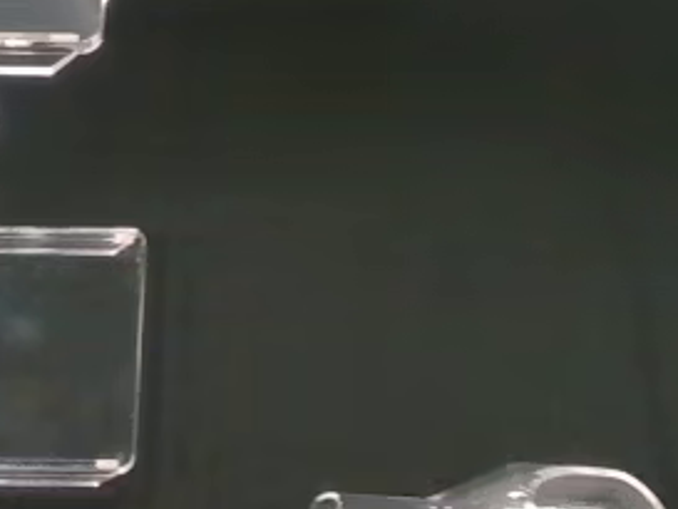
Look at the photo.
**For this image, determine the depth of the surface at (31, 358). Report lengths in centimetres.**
50.0 centimetres from the camera.

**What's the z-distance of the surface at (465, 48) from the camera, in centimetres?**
Around 60.1 centimetres.

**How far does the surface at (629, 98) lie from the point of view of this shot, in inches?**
It's about 23.2 inches away.

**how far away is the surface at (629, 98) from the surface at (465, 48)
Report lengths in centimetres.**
Looks like 6.6 centimetres.

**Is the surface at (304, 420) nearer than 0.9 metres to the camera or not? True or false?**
True

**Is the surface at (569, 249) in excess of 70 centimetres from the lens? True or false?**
False

